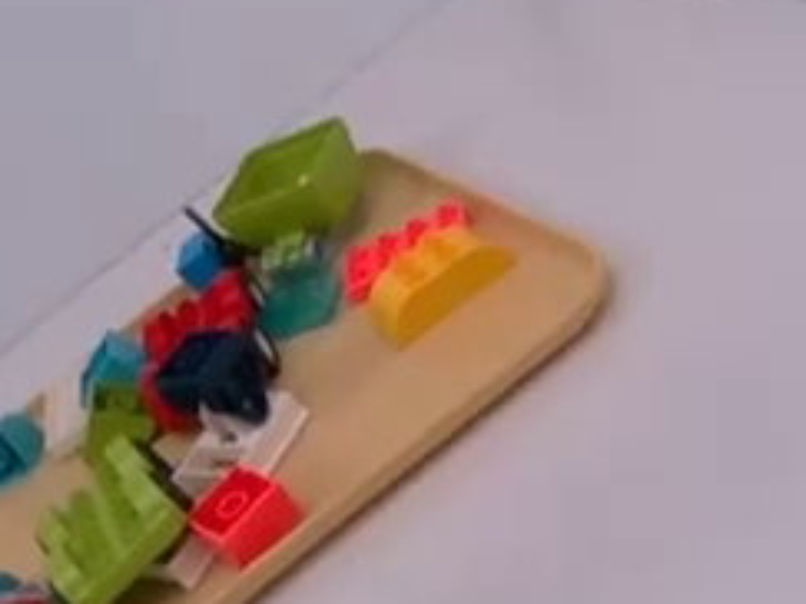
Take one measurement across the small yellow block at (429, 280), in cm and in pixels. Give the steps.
Real size ≈ 5.8 cm
Opposite edges: (375, 320), (484, 240)
Size in pixels = √((484 − 375)² + (320 − 240)²) = 135 px
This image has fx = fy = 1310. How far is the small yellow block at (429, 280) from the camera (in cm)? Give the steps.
Depth = focal length × real size / size in pixels = 1310 × 5.8 / 135 = 56.3 cm
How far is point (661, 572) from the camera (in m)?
0.390
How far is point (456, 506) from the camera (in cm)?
46.5
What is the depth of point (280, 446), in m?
0.540
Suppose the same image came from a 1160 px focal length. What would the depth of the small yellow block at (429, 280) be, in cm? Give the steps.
Depth = focal length × real size / size in pixels = 1160 × 5.8 / 135 = 49.8 cm
